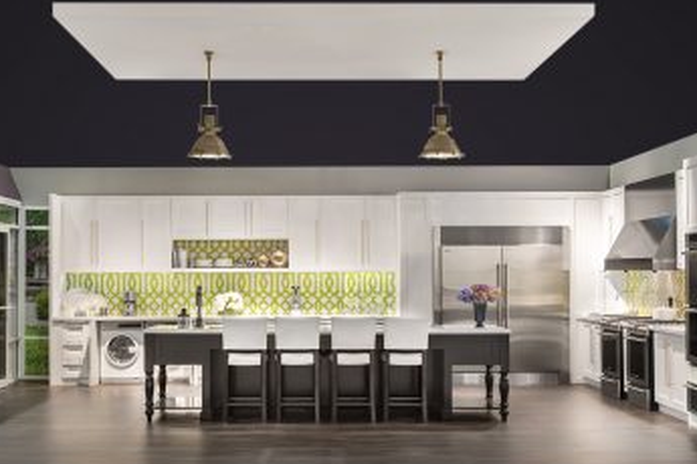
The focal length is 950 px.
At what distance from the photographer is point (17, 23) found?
10860mm

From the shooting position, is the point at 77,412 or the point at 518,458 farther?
the point at 77,412

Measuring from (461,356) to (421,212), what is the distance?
3334 millimetres

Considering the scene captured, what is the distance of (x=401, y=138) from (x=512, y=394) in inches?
135

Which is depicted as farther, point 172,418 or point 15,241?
point 15,241

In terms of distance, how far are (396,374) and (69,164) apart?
530 centimetres

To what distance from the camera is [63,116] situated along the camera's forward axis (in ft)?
37.1

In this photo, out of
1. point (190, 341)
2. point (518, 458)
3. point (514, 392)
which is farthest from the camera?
point (514, 392)

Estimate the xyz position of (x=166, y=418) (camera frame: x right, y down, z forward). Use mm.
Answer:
(-1623, 1668, 8345)

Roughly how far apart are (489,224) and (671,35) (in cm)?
292

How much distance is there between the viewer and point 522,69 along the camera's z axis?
29.2 ft

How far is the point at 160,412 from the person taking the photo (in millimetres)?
8723

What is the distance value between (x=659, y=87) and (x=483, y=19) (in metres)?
4.63

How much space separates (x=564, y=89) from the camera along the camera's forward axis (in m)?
11.4

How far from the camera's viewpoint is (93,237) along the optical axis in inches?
453

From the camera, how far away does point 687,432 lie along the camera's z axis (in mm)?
7625

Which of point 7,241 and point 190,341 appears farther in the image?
point 7,241

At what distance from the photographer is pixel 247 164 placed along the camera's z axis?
38.2ft

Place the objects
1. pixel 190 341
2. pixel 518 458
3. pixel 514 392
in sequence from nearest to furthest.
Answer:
1. pixel 518 458
2. pixel 190 341
3. pixel 514 392

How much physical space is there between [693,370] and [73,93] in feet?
24.8

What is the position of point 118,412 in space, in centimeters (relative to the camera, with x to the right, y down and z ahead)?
(-216, 170, 876)

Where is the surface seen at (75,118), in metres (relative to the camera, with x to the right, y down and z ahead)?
(-3.29, -1.37, 11.35)

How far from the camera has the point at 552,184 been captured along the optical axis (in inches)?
454
